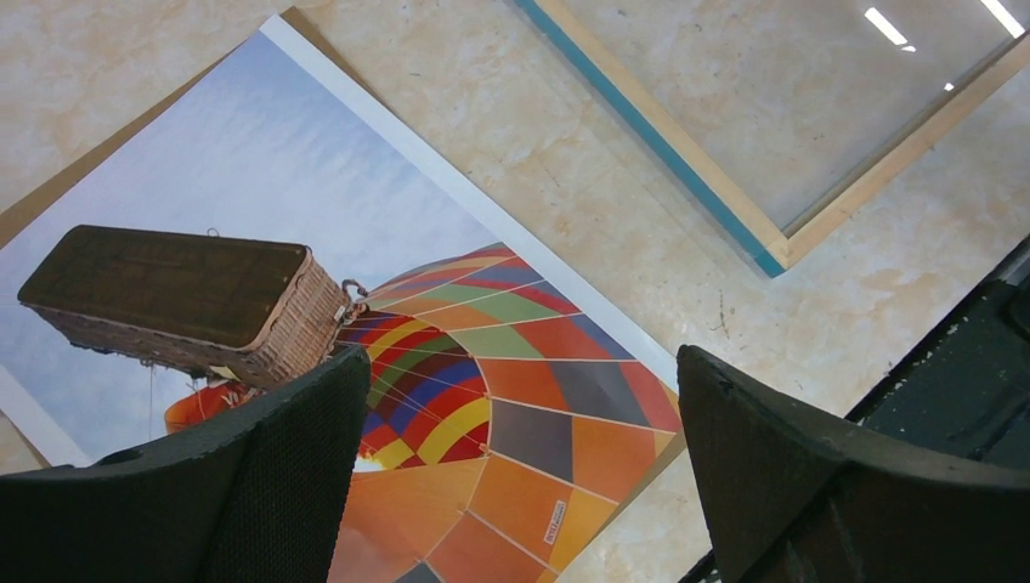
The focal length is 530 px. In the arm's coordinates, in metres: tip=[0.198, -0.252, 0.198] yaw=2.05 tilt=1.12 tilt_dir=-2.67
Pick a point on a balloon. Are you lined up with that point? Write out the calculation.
Balloon: at (536, 352)
Spot straight below the gripper: (522, 396)
Gap right in the image ~ 0.009 m
Gap up in the image ~ 0.026 m
Image right, in the arm's axes = (cos(yaw), sin(yaw)) = (cos(2.05), sin(2.05)) = (-0.461, 0.887)
Image up, in the arm's axes = (-sin(yaw), cos(yaw)) = (-0.887, -0.461)
Move = gap right * image right + gap up * image up = 0.009 * (-0.461, 0.887) + 0.026 * (-0.887, -0.461) = (-0.027, -0.004) m
Goal = tip + move = (0.198, -0.252) + (-0.027, -0.004) = (0.171, -0.256) m
Length of the move = sqrt((-0.027)**2 + (-0.004)**2) = 0.027 m
Lined up (within 0.02 m)? 0.027 >= 0.02, so no
